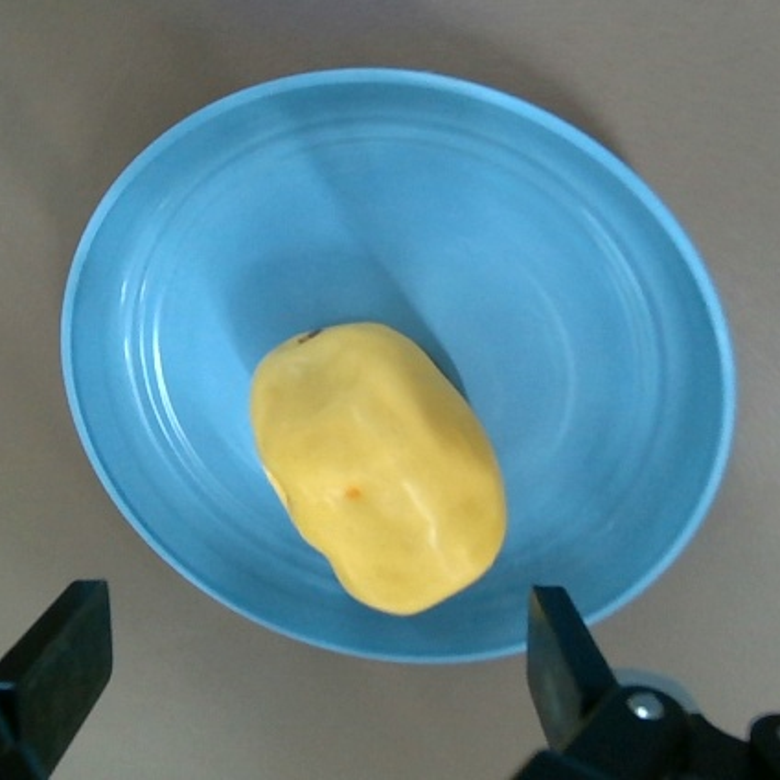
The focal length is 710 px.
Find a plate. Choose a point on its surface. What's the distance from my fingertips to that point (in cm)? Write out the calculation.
Where the fingertips would meet: at (325, 600), depth ≈ 16.4 cm
Plate: at (427, 205), depth ≈ 19.6 cm
Forward = object depth - fingertip depth = 19.6 - 16.4 = 3.2 cm
Right of the fingertips ≈ 2.6 cm
Down from the fingertips ≈ -9.7 cm
Distance = √(forward² + right² + down²) = √(3.2² + 2.6² + (-9.7)²) = 10.5 cm
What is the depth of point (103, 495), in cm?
27.2
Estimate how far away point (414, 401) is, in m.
0.182
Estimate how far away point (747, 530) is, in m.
0.234
